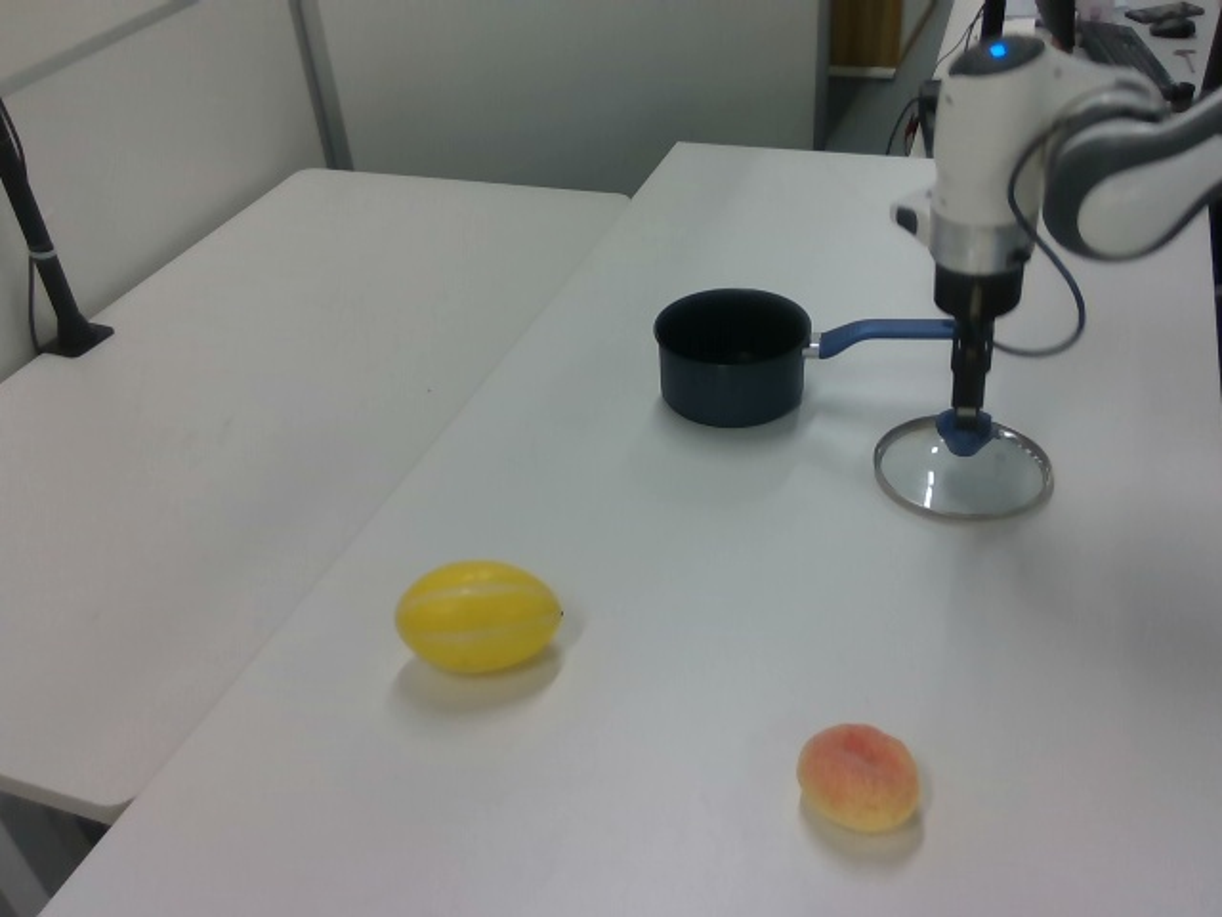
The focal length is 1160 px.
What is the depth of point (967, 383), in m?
1.024
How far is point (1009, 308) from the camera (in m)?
1.015
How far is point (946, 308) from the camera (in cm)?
102.9
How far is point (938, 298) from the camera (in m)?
1.034
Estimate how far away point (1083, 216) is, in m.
0.837
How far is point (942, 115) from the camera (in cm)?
91.6
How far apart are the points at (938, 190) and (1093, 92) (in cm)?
13.6
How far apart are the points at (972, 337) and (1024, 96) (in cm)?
22.6
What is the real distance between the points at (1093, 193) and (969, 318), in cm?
20.5
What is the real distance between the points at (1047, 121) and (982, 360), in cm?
20.5
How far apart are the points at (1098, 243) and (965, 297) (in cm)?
16.8
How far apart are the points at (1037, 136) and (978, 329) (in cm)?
18.1
